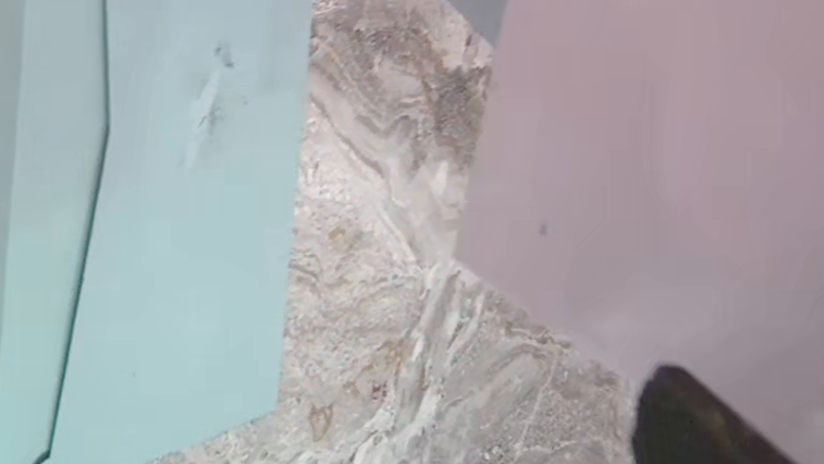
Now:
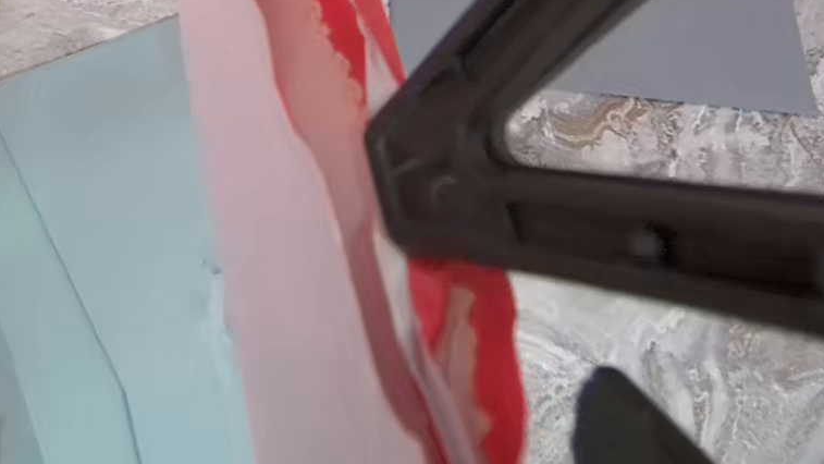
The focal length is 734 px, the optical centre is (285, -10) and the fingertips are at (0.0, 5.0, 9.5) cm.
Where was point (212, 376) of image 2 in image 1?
[181, 154]
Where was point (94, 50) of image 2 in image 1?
out of view
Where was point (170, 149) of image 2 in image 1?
out of view
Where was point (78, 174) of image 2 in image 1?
out of view
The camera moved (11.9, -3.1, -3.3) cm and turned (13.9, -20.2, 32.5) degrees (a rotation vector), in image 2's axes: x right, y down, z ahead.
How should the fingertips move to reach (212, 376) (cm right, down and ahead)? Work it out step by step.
In image 1: (181, 154)
Lens distortion: small
Without the rotation = (181, 154) rotated by (-13.9, 20.2, -32.5) degrees = (607, 315)
Shift in x = 607 - 212 = 395 px
Pixels from centre = 607 - 285 = 322 px
Depth = (focal length * move right - pixels from centre * move ahead) / shift = (734 * 11.9 - 322 * (-3.3)) / 395 = (8734.6 - (-1062.6)) / 395 = 9797.2 / 395 = 24.8 cm
Right of the camera ≈ -2.5 cm
Down from the camera ≈ 12.2 cm
From the fingertips = (right, down, depth) - fingertips = (-2.5, 12.2, 24.8) - (0.0, 5.0, 9.5) = (-2.5, 7.2, 15.3) cm
Would the fingertips close on that exact spot? no
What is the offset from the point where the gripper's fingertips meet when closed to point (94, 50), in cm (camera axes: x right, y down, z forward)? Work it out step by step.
In image 1: out of view, so can't triangulate
Depth ≈ 28.4 cm
Right of the camera = (x - centre x) * depth / focal length = (94 - 285) * 28.4 / 734 = -7.4 cm
Down from the camera = (y - centre y) * depth / focal length = (50 - (-10)) * 28.4 / 734 = 2.3 cm
From the fingertips = (right, down, depth) - fingertips = (-7.4, 2.3, 28.4) - (0.0, 5.0, 9.5) = (-7.4, -2.7, 18.9) cm
Would the fingertips close on that exact spot? no
